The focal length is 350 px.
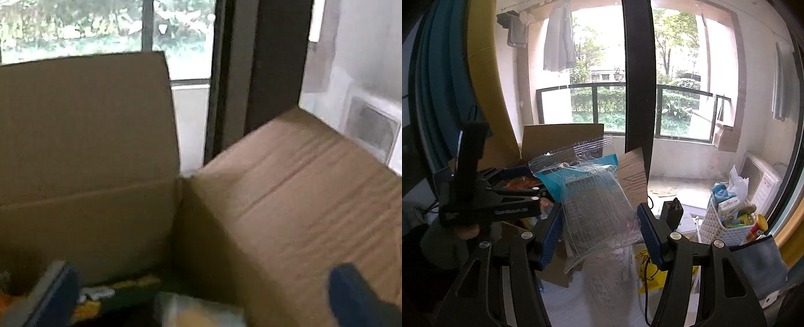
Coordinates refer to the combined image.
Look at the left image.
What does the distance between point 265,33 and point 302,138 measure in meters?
0.10

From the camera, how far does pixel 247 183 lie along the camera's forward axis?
0.26 meters

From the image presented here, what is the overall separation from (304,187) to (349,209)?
3.8 cm

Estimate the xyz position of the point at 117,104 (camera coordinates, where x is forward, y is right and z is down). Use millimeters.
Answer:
(281, -69, -49)

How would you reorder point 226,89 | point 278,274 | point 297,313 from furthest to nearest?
1. point 226,89
2. point 278,274
3. point 297,313

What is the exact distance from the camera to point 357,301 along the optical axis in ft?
0.29

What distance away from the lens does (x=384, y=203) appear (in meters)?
0.20

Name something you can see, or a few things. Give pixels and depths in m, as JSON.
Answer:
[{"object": "open cardboard box", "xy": [20, 175], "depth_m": 0.249}]

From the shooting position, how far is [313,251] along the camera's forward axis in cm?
20.0

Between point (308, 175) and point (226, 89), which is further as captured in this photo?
point (226, 89)

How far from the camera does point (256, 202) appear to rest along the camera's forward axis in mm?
248

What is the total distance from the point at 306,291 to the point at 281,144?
12.5 cm

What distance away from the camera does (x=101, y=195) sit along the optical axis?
27.6 centimetres

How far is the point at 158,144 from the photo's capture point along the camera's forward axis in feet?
0.97

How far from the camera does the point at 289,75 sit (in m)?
0.31

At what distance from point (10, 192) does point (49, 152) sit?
4.5 cm

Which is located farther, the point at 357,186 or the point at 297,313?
the point at 357,186

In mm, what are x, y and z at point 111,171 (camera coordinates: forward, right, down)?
(280, -73, 6)
